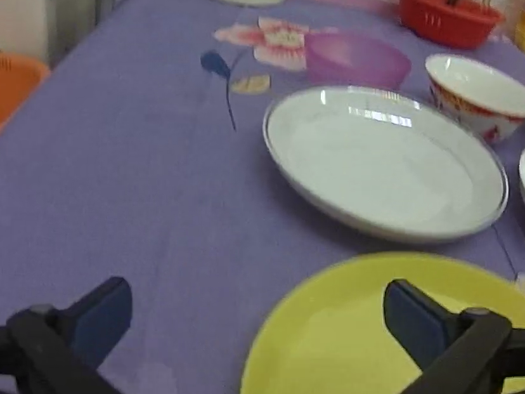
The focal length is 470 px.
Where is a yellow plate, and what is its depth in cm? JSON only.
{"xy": [324, 354], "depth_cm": 20.4}
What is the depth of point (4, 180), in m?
0.27
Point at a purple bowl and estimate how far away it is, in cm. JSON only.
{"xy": [324, 65], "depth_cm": 39.0}
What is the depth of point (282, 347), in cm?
20.1
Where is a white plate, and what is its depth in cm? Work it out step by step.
Location: (377, 159)
Edge pixels: (263, 122), (505, 206)
Size in pixels = sqrt((505 - 263)**2 + (206 - 122)**2) = 256 px
Real size ~ 17.0 cm
Distance = focal length * real size / size in pixels = 470 * 17.0 / 256 = 31.2 cm
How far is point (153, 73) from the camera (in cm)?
41.5
